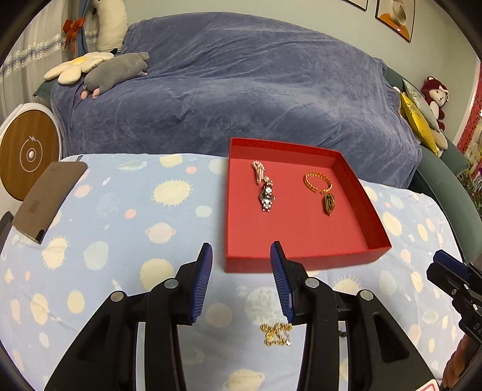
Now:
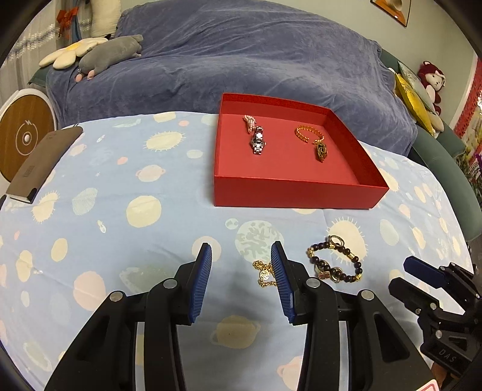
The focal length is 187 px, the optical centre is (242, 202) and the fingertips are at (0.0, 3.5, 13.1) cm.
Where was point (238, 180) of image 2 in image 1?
[250, 259]
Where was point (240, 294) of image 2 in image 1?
[249, 352]
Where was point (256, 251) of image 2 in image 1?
[264, 316]
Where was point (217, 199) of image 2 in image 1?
[228, 269]
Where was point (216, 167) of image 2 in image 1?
[226, 237]
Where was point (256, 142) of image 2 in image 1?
[265, 197]
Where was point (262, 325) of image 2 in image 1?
[266, 375]
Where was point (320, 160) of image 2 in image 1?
[327, 213]
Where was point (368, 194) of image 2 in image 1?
[372, 253]
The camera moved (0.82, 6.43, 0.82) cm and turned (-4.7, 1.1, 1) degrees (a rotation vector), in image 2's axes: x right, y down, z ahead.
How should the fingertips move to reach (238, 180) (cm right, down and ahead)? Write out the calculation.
In image 1: (250, 259)
Lens distortion: small
With the camera's turn undone = (250, 259) rotated by (4.7, -1.1, -1) degrees = (247, 242)
Disparity in y = 242 - 180 = 62 px
Pixels from centre = 242 - 202 = 40 px
Depth = (focal length * move down - pixels from centre * move ahead) / disparity = (187 * 6.43 - 40 * 0.82) / 62 = (1202.41 - 32.8) / 62 = 1169.61 / 62 = 18.9 cm
Right of the camera = (x - centre x) * depth / focal length = (238 - 242) * 18.9 / 187 = -0.4 cm
Down from the camera = (y - centre y) * depth / focal length = (180 - 202) * 18.9 / 187 = -2.2 cm
Offset = (right, down, depth) - fingertips = (-0.4, -2.2, 18.9) - (0.0, 3.5, 13.1) = (-0.4, -5.7, 5.8) cm
If I closed now, would that point be between the fingertips? no
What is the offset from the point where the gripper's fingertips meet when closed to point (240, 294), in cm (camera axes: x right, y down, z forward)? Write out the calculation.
In image 1: (249, 352)
Lens distortion: too large to triangulate
Depth: about 15.8 cm
Right of the camera: about -0.1 cm
Down from the camera: about 8.5 cm
Offset = (right, down, depth) - fingertips = (-0.1, 8.5, 15.8) - (0.0, 3.5, 13.1) = (-0.1, 5.0, 2.7) cm
If I closed now, would that point be between the fingertips? no
